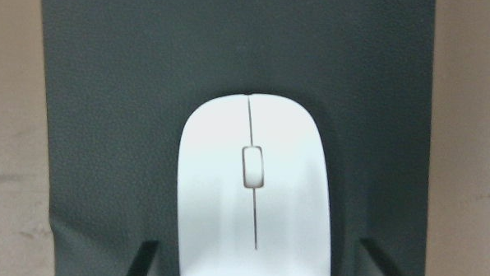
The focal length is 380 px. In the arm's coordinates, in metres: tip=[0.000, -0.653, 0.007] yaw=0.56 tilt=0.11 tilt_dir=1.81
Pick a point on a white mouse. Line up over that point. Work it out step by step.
White mouse: at (253, 207)
Spot straight below the gripper: (256, 254)
Error right in the picture: about -0.002 m
Error up in the picture: about 0.024 m
Picture right, in the arm's axes = (cos(yaw), sin(yaw)) = (cos(0.56), sin(0.56)) = (0.847, 0.531)
Picture up, in the arm's axes = (-sin(yaw), cos(yaw)) = (-0.531, 0.847)
Move = error right * picture right + error up * picture up = -0.002 * (0.847, 0.531) + 0.024 * (-0.531, 0.847) = (-0.014, 0.019) m
New position = tip + move = (0.000, -0.653) + (-0.014, 0.019) = (-0.014, -0.634) m
Length of the move = sqrt((-0.014)^2 + 0.019^2) = 0.024 m
Lined up before moving (within 0.02 m)? 0.024 >= 0.02, so no
